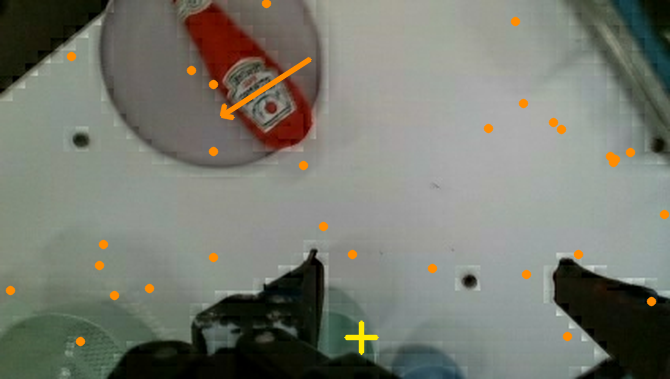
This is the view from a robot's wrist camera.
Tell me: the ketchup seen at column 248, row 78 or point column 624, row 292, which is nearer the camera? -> Looks like point column 624, row 292.
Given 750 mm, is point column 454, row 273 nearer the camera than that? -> Yes
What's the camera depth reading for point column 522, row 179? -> Roughly 543 mm.
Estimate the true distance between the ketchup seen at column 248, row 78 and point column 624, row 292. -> Estimated: 387 mm.
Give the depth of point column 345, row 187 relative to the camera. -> Roughly 540 mm from the viewpoint.
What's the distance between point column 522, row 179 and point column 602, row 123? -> Just about 105 mm.
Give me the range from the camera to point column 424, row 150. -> The camera is 545 mm from point column 424, row 150.
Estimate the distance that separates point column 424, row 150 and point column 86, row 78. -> About 360 mm apart.
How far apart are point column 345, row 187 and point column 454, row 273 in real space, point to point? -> 153 mm or so.
